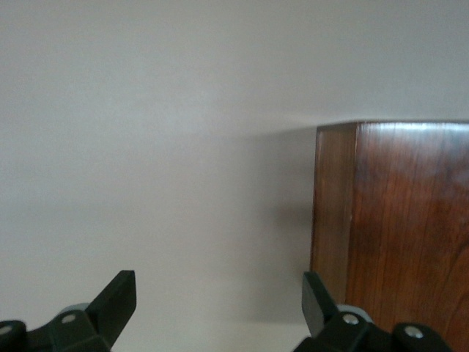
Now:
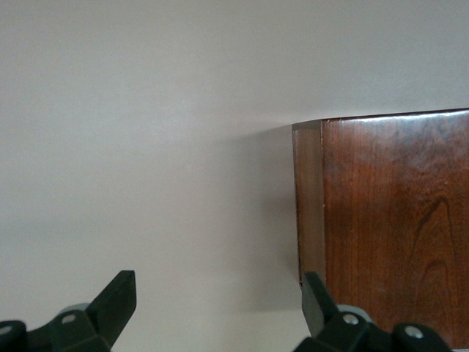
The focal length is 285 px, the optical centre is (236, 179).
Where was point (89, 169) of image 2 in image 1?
[98, 155]
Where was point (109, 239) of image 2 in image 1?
[112, 230]
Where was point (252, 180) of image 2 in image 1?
[268, 182]
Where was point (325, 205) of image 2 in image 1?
[352, 217]
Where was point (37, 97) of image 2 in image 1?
[51, 75]
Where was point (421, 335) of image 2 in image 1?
on the gripper
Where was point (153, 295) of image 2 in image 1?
[153, 293]
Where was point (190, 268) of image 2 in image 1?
[194, 268]
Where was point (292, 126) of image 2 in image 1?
[317, 128]
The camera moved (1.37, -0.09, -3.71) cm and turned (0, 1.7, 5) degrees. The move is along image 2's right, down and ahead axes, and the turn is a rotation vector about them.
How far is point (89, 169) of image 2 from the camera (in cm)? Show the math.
Match in image 1: (98, 155)
Lens distortion: small
Corrected for the turn = (98, 155) rotated by (0, -1.7, -5) degrees = (86, 167)
Disparity in x = 86 − 89 = -3 px, too small to triangulate
Depth ≈ 59.6 cm
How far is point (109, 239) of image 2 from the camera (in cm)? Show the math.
Match in image 1: (112, 230)
Lens distortion: small
Corrected for the turn = (112, 230) rotated by (0, -1.7, -5) degrees = (107, 242)
Disparity in y = 242 − 239 = 3 px, too small to triangulate
Depth ≈ 61.9 cm
